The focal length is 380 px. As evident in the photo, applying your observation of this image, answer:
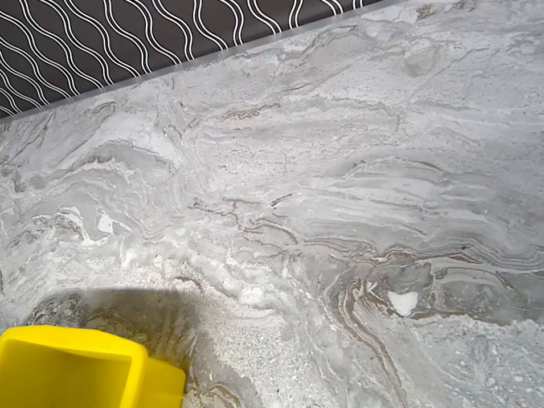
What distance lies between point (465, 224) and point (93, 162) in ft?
1.564

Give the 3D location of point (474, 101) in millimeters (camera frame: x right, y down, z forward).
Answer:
(174, -82, 345)

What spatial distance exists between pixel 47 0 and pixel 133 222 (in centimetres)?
33.5

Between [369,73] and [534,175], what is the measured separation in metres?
0.181

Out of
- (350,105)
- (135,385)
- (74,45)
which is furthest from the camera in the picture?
(74,45)

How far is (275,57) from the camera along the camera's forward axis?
478 mm

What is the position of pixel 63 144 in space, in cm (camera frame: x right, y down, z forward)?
(-32.9, -8.6, 59.5)

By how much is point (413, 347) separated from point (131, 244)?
0.316 meters

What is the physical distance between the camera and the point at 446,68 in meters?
0.372

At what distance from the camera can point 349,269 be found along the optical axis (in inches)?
12.64

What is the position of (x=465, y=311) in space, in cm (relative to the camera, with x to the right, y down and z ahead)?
(13.7, 7.3, 27.3)

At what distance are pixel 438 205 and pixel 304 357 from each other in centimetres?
15.8

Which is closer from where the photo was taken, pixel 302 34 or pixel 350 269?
pixel 350 269

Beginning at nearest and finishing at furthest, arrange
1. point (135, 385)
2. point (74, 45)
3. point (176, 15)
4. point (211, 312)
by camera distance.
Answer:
point (135, 385) < point (211, 312) < point (176, 15) < point (74, 45)

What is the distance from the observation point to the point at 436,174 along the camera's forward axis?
329 mm

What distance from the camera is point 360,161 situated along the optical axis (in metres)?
0.364

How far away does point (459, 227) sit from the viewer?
30.2cm

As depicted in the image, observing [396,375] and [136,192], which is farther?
[136,192]

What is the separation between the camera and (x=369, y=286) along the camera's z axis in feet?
1.010

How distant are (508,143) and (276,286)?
21.8 cm

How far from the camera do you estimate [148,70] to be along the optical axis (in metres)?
0.622

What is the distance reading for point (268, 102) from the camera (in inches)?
17.69

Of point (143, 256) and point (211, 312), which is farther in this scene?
point (143, 256)
